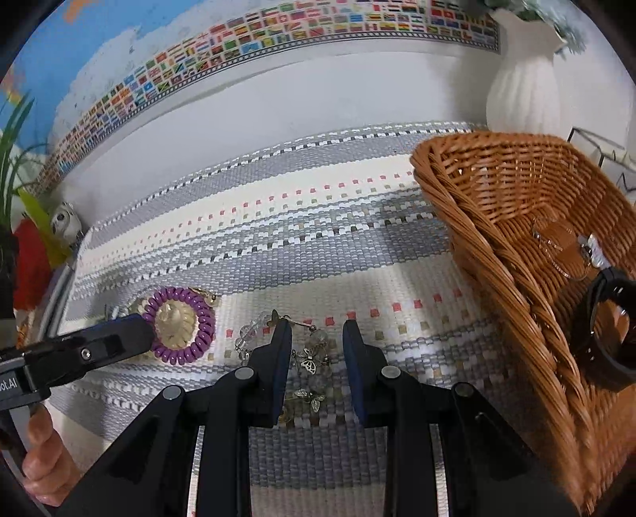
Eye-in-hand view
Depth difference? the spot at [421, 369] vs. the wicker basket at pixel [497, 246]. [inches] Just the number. 1.6
